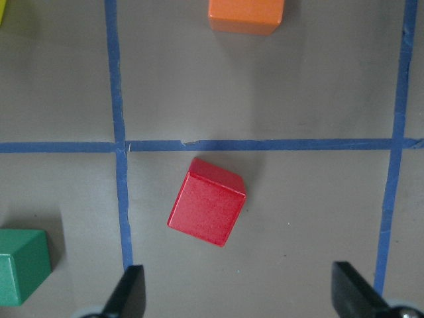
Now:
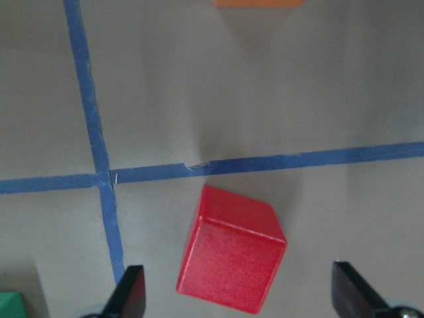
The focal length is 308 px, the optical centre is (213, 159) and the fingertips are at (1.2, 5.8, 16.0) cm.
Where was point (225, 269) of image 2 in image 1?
[202, 210]
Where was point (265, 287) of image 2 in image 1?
[229, 226]
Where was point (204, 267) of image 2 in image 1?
[188, 208]
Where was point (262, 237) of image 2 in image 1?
[230, 190]
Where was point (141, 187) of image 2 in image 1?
[147, 156]
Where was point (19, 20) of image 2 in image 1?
[71, 26]
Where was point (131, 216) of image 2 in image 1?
[137, 177]
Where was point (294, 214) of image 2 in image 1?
[258, 184]
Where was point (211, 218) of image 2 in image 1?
[196, 174]
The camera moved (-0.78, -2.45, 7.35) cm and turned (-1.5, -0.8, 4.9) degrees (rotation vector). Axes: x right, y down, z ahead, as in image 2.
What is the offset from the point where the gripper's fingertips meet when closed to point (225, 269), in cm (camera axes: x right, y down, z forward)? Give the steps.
Match in image 1: (202, 210)
Lens distortion: small
With the camera's turn undone = (202, 210) rotated by (1.5, 0.8, -4.9) degrees = (210, 202)
Shift in y = 202 - 269 = -67 px
Pixels from centre = 202 - 159 = 43 px
Depth = (focal length · move down - pixels from centre · move ahead) / shift = (308 · (-2.45) - 43 · 7.35) / (-67) = (-754.6 - 316.05) / (-67) = -1070.65 / (-67) = 16.0 cm
Right of the camera = (x - centre x) · depth / focal length = (225 - 213) · 16.0 / 308 = 0.6 cm
Down from the camera = (y - centre y) · depth / focal length = (269 - 159) · 16.0 / 308 = 5.7 cm
Offset = (right, down, depth) - fingertips = (0.6, 5.7, 16.0) - (1.2, 5.8, 16.0) = (-0.6, -0.1, 0.0) cm
Would closing now pinch that exact spot? yes
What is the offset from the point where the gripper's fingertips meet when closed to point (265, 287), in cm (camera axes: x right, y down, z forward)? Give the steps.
Match in image 1: (229, 226)
Lens distortion: small
With the camera's turn undone = (229, 226) rotated by (1.5, 0.8, -4.9) degrees = (239, 216)
Shift in y = 216 - 287 = -71 px
Pixels from centre = 216 - 159 = 57 px
Depth = (focal length · move down - pixels from centre · move ahead) / shift = (308 · (-2.45) - 57 · 7.35) / (-71) = (-754.6 - 418.95) / (-71) = -1173.55 / (-71) = 16.5 cm
Right of the camera = (x - centre x) · depth / focal length = (265 - 213) · 16.5 / 308 = 2.8 cm
Down from the camera = (y - centre y) · depth / focal length = (287 - 159) · 16.5 / 308 = 6.9 cm
Offset = (right, down, depth) - fingertips = (2.8, 6.9, 16.5) - (1.2, 5.8, 16.0) = (1.6, 1.1, 0.5) cm
Would closing now pinch that exact spot? maybe
